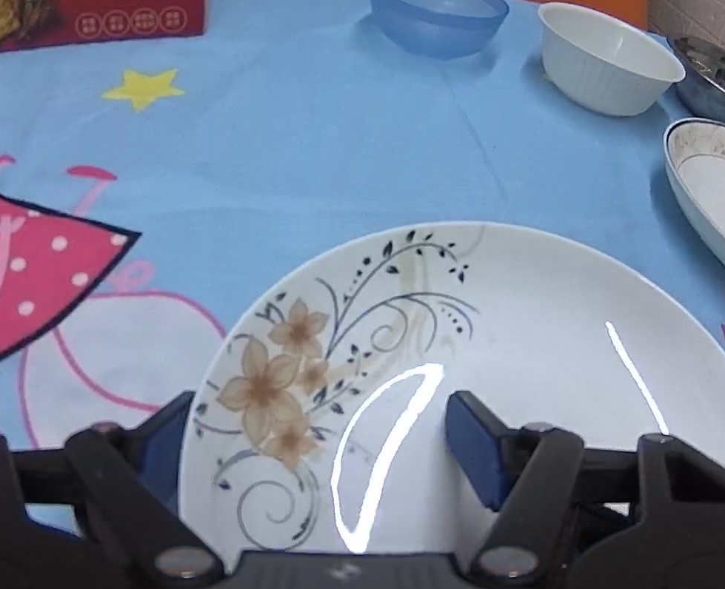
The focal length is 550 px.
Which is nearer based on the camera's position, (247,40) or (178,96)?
(178,96)

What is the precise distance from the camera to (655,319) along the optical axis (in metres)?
0.17

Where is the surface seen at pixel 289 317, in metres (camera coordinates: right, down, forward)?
(-0.020, 0.006, 0.151)

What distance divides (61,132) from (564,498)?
0.908 ft

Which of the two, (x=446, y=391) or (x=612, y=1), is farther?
(x=612, y=1)

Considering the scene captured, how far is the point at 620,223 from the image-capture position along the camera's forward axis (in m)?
0.26

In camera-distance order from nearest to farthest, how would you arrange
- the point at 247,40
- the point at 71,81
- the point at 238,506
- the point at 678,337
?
the point at 238,506 < the point at 678,337 < the point at 71,81 < the point at 247,40

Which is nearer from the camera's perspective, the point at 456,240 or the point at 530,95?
the point at 456,240

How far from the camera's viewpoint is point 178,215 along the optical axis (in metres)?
0.22

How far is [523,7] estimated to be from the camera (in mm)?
471

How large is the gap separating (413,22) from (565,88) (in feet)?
0.37

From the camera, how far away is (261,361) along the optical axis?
0.470 ft

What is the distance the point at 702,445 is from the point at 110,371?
19.6 cm

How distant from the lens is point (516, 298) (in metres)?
0.18

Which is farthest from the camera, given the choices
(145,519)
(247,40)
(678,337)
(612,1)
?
(612,1)

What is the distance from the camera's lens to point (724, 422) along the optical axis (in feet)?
0.48

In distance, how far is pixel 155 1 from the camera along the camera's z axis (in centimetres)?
30.4

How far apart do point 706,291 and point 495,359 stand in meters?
0.15

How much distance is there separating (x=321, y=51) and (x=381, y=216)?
0.16 meters

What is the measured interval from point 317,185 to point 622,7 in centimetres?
95.3

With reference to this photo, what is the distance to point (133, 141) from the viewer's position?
249mm

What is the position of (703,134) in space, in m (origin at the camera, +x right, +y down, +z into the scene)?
(0.231, -0.105, 0.310)

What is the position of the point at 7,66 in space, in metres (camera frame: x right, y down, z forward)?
(-0.234, -0.147, 0.285)
